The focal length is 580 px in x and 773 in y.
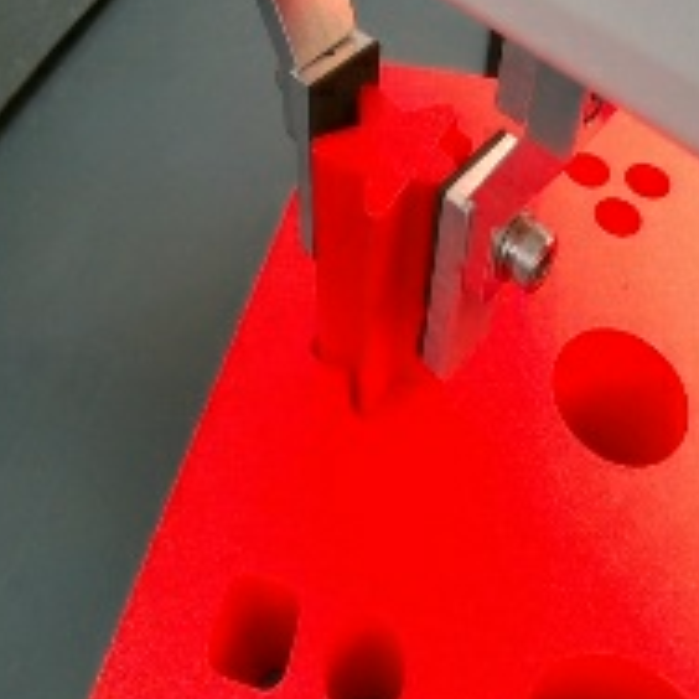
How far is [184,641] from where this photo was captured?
12.2 cm

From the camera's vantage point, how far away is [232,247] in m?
0.265

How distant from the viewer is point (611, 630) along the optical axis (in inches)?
4.78

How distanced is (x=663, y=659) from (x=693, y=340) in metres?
0.074

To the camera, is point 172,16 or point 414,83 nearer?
point 414,83

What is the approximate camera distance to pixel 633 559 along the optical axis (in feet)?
0.426

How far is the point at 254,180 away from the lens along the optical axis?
28.9cm

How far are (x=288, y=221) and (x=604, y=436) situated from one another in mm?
112

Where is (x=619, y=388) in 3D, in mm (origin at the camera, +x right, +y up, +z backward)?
(80, -9, -171)

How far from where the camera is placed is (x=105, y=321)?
24.5 centimetres

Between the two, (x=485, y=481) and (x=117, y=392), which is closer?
(x=485, y=481)

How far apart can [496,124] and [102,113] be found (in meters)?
0.221

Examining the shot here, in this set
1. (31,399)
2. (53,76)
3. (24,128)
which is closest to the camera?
(31,399)

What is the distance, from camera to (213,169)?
0.295 meters

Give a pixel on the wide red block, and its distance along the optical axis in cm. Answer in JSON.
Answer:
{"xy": [299, 514], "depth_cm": 13.7}

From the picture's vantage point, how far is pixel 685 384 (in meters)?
0.154

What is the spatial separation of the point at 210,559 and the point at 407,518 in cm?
4.6

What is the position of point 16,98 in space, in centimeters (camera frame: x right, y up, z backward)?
(-18.9, 10.6, -33.6)
